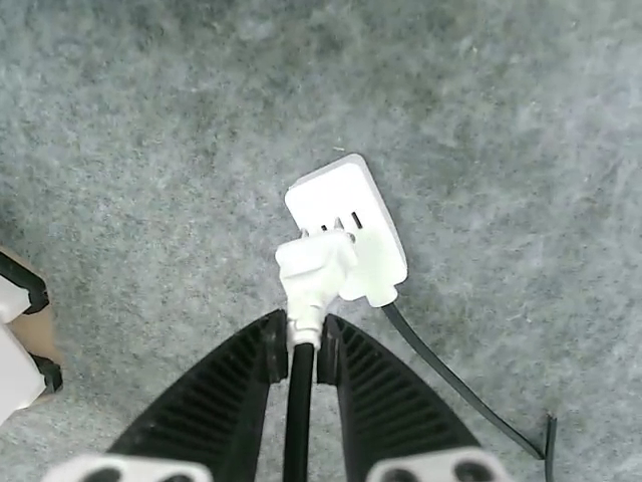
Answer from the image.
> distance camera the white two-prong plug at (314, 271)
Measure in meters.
0.122 m.
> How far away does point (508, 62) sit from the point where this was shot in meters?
0.150 m.
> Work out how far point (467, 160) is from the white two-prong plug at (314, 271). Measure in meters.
0.080 m.
